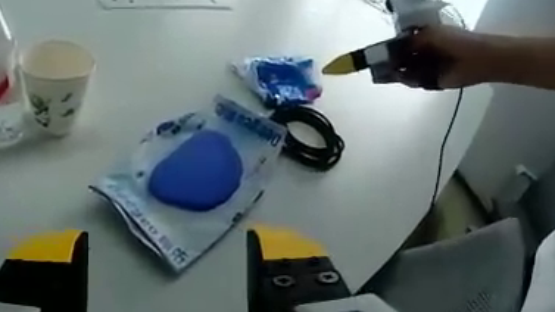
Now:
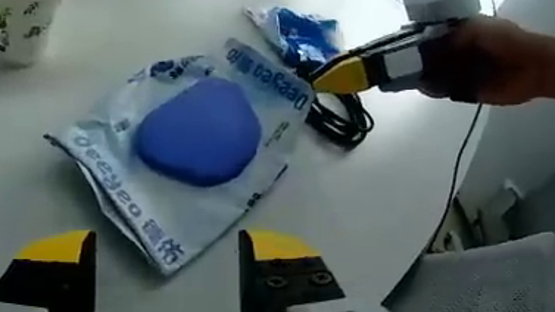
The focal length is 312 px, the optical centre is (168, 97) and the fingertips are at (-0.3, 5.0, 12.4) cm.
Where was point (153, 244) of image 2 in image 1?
[166, 251]
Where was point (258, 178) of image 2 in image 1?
[241, 202]
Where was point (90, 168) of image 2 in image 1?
[121, 205]
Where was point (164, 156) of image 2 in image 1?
[170, 193]
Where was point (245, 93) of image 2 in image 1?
[230, 139]
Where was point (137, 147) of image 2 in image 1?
[151, 189]
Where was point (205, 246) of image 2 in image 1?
[203, 250]
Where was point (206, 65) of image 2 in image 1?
[199, 120]
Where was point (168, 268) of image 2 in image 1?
[178, 267]
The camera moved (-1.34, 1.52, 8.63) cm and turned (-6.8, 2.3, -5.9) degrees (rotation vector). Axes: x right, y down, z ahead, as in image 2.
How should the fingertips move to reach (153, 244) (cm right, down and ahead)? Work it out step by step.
In image 1: (166, 251)
Lens distortion: too large to triangulate
Estimated depth ≈ 14.9 cm
Right of the camera ≈ -0.8 cm
Down from the camera ≈ 7.6 cm
From the fingertips = (right, down, depth) - fingertips = (-0.8, 7.6, 14.9) - (-0.3, 5.0, 12.4) = (-0.5, 2.6, 2.5) cm
Between the fingers? no
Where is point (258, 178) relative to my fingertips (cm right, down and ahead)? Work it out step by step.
In image 1: (241, 202)
Lens distortion: small
Corrected for the turn = (241, 202) rotated by (6.8, -2.3, 5.9) degrees = (217, 168)
Parallax in x = 217 - 258 = -41 px
Pixels from centre = 217 - 168 = 49 px
Depth = (focal length × move right - pixels from centre × move ahead) / parallax = (312 × (-1.34) - 49 × 8.63) / (-41) = (-418.08 - 422.87) / (-41) = -840.95 / (-41) = 20.5 cm
Right of the camera ≈ 6.2 cm
Down from the camera ≈ 5.6 cm
From the fingertips = (right, down, depth) - fingertips = (6.2, 5.6, 20.5) - (-0.3, 5.0, 12.4) = (6.5, 0.6, 8.1) cm
Between the fingers? no
